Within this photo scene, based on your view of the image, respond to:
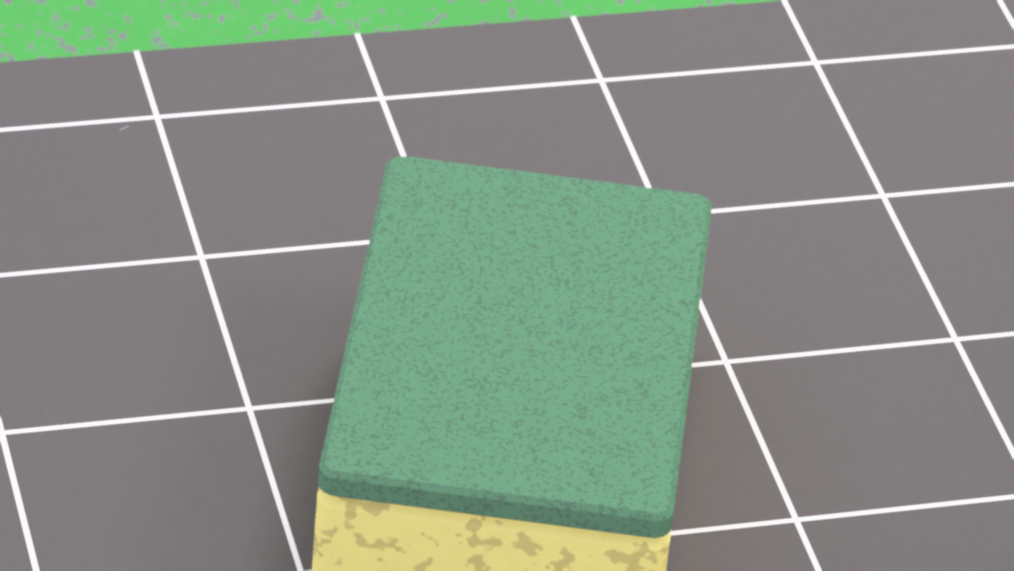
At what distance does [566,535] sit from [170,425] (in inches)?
3.98

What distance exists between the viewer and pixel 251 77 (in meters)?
0.99

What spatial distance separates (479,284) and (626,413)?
0.146 ft

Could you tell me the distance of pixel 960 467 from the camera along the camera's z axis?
0.91m

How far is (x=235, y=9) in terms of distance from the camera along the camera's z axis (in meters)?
2.20

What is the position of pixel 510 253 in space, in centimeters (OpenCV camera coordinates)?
(0.1, -0.6, 88.4)

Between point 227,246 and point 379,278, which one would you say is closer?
point 379,278

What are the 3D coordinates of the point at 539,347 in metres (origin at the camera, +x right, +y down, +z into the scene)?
(0.006, 0.011, 0.862)

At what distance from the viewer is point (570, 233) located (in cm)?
89.0

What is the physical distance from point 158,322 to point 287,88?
85 millimetres

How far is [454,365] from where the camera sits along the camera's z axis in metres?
0.86

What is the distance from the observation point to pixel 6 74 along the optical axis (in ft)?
3.23

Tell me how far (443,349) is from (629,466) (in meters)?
0.04

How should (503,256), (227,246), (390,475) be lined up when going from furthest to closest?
(227,246)
(503,256)
(390,475)

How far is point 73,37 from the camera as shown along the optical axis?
2.17m

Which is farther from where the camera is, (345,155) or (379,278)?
(345,155)

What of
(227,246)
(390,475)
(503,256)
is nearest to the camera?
(390,475)

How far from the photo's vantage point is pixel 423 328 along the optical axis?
34.00 inches

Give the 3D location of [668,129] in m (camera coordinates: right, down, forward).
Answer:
(0.034, -0.033, 0.986)

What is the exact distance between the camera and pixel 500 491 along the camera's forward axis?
32.63 inches

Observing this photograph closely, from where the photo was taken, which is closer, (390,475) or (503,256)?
(390,475)

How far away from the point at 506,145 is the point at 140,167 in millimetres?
78

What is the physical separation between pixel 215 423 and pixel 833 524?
121mm
